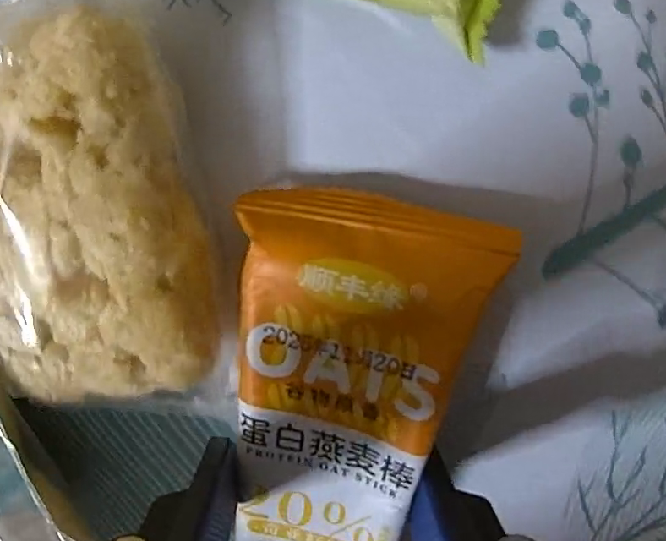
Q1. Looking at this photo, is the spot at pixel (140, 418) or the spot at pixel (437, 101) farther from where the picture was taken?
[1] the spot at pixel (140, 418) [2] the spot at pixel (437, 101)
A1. 1

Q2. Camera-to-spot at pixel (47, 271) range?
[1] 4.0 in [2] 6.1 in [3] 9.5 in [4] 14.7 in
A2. 1

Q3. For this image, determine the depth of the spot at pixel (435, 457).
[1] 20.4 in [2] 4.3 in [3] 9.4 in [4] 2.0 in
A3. 2

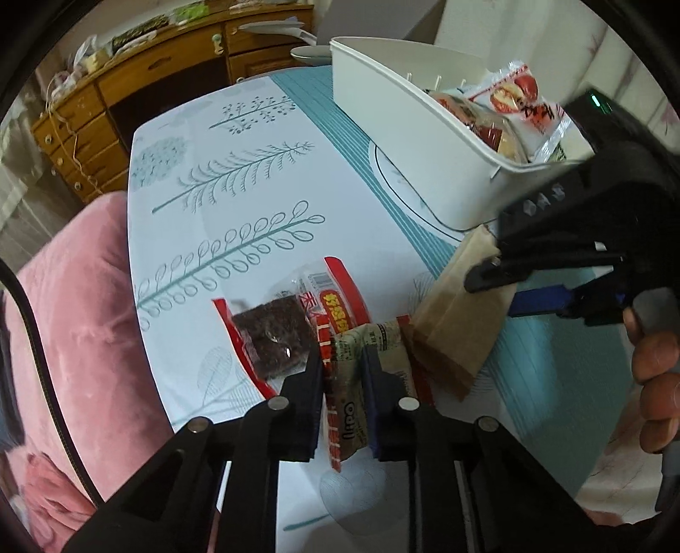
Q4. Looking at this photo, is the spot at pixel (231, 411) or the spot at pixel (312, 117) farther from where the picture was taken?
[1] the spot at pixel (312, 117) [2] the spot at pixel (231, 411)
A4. 1

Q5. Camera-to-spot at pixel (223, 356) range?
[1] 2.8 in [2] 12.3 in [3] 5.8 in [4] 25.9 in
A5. 3

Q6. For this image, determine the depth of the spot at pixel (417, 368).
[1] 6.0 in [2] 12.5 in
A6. 1

